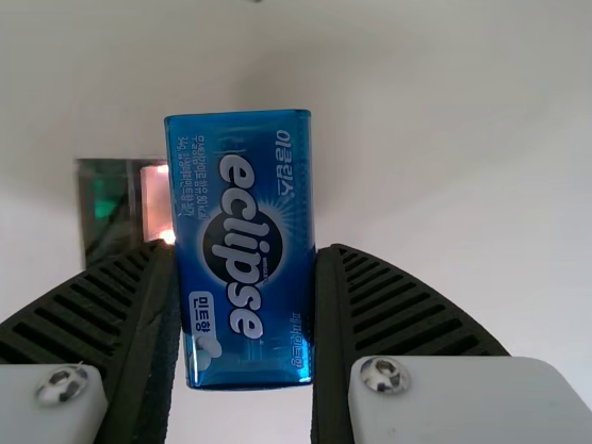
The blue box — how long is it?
7.4 cm.
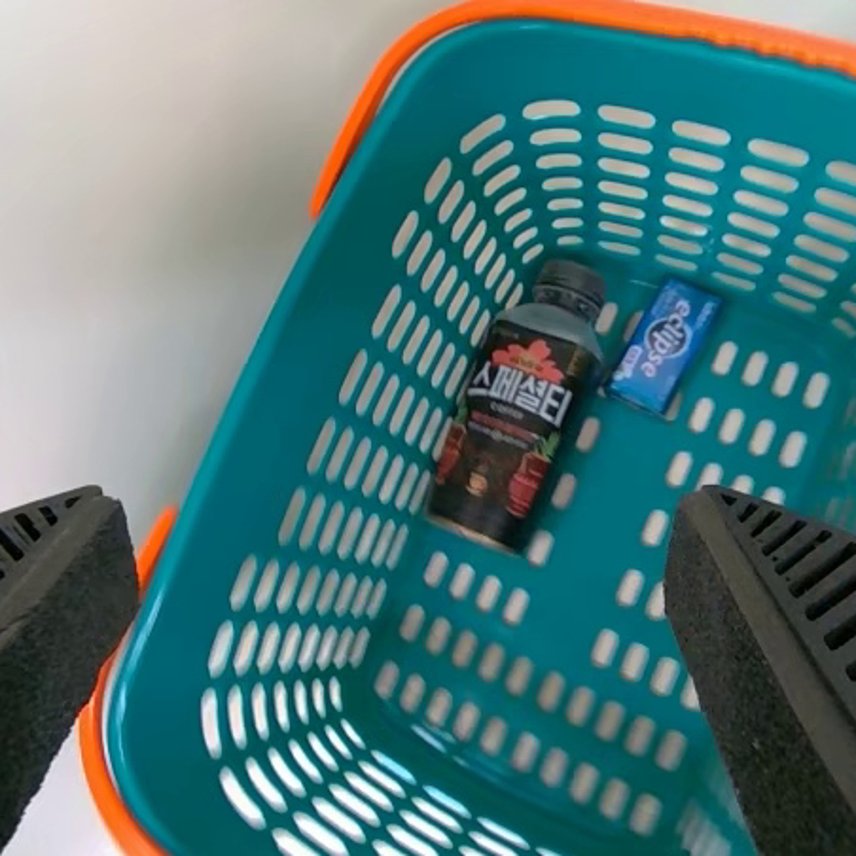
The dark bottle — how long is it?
16.5 cm.
